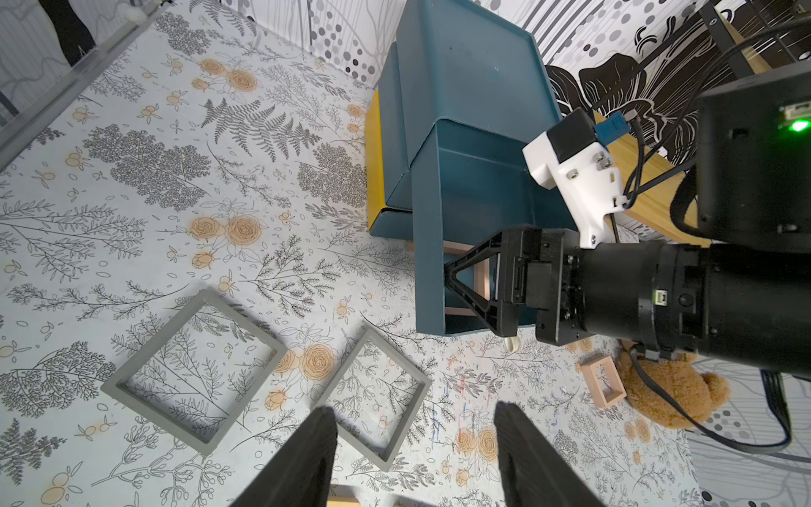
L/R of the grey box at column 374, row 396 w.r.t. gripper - Left.
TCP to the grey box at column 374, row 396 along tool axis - 18.3 centimeters.
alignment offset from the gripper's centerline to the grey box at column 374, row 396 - Left by 4.5 centimeters and down by 22.4 centimeters.
